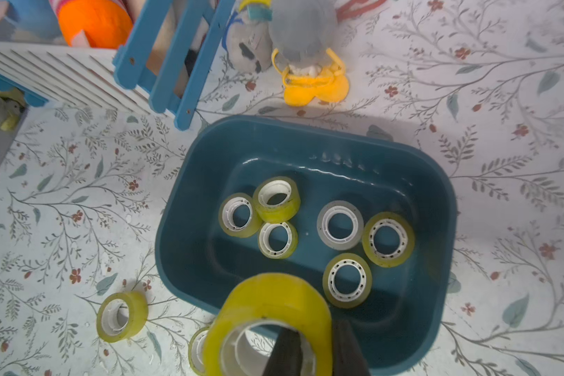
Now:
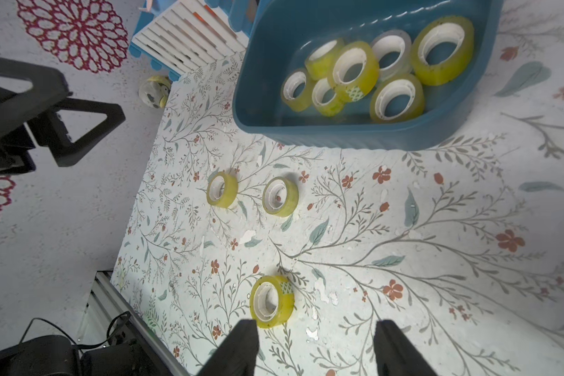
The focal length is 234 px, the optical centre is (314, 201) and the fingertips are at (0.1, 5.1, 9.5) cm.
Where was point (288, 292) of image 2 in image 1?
out of view
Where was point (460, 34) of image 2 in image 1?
[403, 234]
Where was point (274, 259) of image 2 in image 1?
out of view
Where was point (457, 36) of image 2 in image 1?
[401, 234]
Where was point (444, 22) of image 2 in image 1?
[392, 218]
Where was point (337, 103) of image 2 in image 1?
[288, 252]
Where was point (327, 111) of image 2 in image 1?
[274, 256]
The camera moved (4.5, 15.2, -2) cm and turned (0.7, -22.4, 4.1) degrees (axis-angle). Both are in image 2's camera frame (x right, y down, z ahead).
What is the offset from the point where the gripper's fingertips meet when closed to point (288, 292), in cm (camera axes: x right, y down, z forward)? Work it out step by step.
In image 1: out of view, so can't triangulate
Depth ~ 24.3 cm
Right of the camera ~ -2.7 cm
Down from the camera ~ 8.8 cm
From the fingertips = (right, down, depth) - fingertips = (-2.7, 8.8, 24.3) - (0.1, 5.1, 9.5) = (-2.8, 3.7, 14.8) cm
Between the fingers? no
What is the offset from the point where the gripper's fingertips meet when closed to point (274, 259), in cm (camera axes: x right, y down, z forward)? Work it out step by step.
In image 1: out of view, so can't triangulate
Depth ~ 27.4 cm
Right of the camera ~ -4.7 cm
Down from the camera ~ 6.3 cm
From the fingertips = (right, down, depth) - fingertips = (-4.7, 6.3, 27.4) - (0.1, 5.1, 9.5) = (-4.8, 1.2, 17.9) cm
Between the fingers? no
